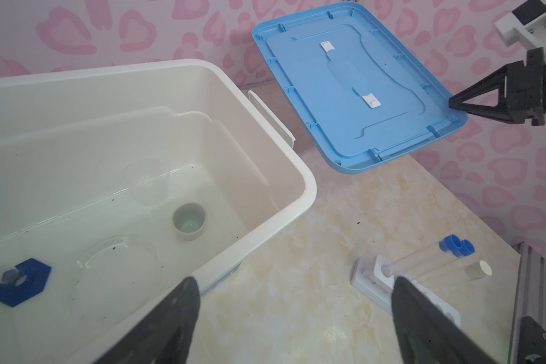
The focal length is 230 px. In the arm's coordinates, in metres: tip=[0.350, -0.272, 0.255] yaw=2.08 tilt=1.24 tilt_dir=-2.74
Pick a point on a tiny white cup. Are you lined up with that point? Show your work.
Tiny white cup: pixel (188, 220)
Spot straight below the gripper: (225, 357)
Gap right in the image ≈ -0.080 m
Gap up in the image ≈ 0.143 m
Image right, in the arm's axes = (cos(yaw), sin(yaw)) = (cos(2.08), sin(2.08)) = (-0.487, 0.873)
Image up, in the arm's axes = (-sin(yaw), cos(yaw)) = (-0.873, -0.487)
Move = gap right × image right + gap up × image up = -0.080 × (-0.487, 0.873) + 0.143 × (-0.873, -0.487) = (-0.086, -0.139) m
Target = tip + move = (0.350, -0.272) + (-0.086, -0.139) = (0.264, -0.411) m
Distance to move = √((-0.086)² + (-0.139)²) = 0.163 m
Lined up (within 0.02 m)? 0.163 ≥ 0.02, so no
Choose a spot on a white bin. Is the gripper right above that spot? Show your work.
White bin: pixel (311, 189)
Spot straight below the gripper: (225, 357)
Gap right in the image ≈ 0.045 m
Gap up in the image ≈ 0.109 m
Image right, in the arm's axes = (cos(yaw), sin(yaw)) = (cos(2.08), sin(2.08)) = (-0.487, 0.873)
Image up, in the arm's axes = (-sin(yaw), cos(yaw)) = (-0.873, -0.487)
Move = gap right × image right + gap up × image up = 0.045 × (-0.487, 0.873) + 0.109 × (-0.873, -0.487) = (-0.117, -0.014) m
Target = tip + move = (0.350, -0.272) + (-0.117, -0.014) = (0.233, -0.286) m
Distance to move = √((-0.117)² + (-0.014)²) = 0.118 m
Lined up (within 0.02 m)? 0.118 ≥ 0.02, so no
